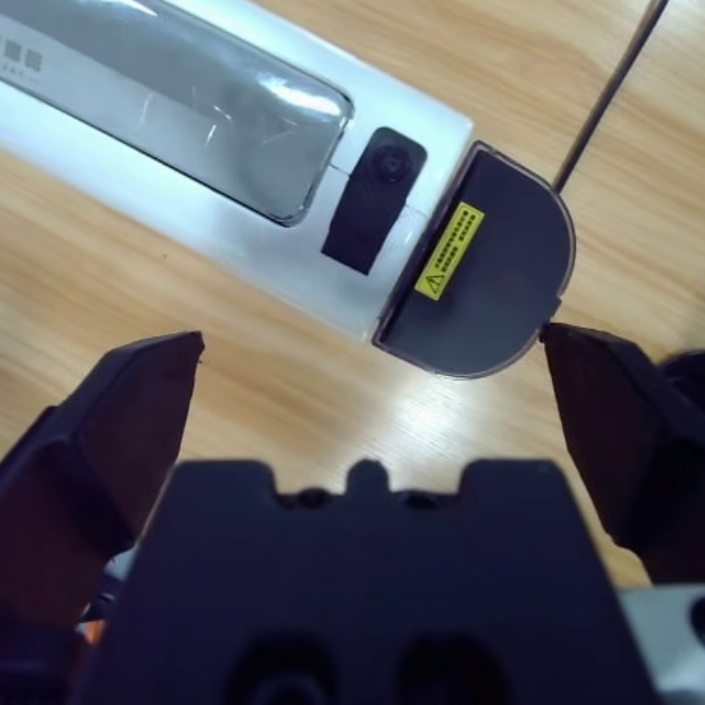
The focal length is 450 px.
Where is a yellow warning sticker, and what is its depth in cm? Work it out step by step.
Position in the image: (448, 250)
Edge pixels: (425, 294), (473, 208)
Size in the image = √((473 − 425)² + (294 − 208)²) = 98 px
Physical size ≈ 4.5 cm
Distance = focal length × physical size / size in the image = 450 × 4.5 / 98 = 20.7 cm
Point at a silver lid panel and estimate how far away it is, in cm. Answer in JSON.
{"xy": [131, 61], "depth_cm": 15.4}
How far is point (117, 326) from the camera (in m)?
0.39
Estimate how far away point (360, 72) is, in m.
0.17
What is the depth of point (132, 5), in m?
0.15
